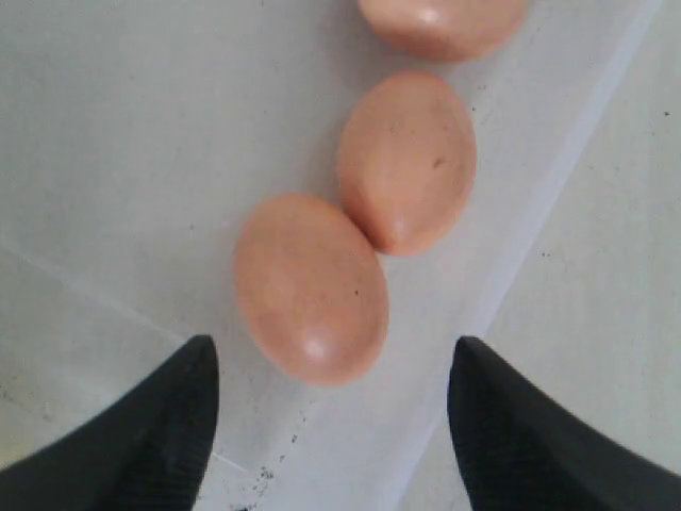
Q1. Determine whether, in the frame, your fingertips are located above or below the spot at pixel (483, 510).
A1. In the frame, the fingertips are above the spot at pixel (483, 510).

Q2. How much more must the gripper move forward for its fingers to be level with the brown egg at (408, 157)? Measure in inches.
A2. In the gripper's forward direction, the gap from the tips to the brown egg at (408, 157) measures 1.6 inches.

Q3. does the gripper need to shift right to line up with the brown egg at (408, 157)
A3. yes

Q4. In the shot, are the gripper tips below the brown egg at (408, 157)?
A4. Yes.

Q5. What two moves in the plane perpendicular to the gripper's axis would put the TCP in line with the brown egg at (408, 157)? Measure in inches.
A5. The in-plane displacement from the gripper axis to the brown egg at (408, 157) amounts to 0.8 inches right and 1.6 inches up.

